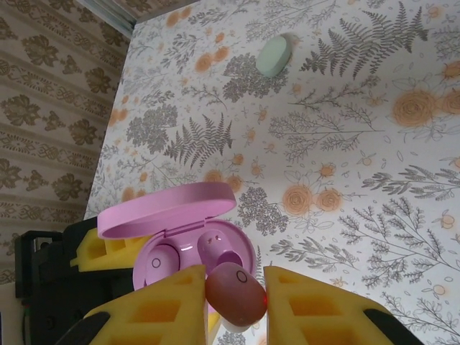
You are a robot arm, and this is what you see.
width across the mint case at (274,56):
5.8 cm.
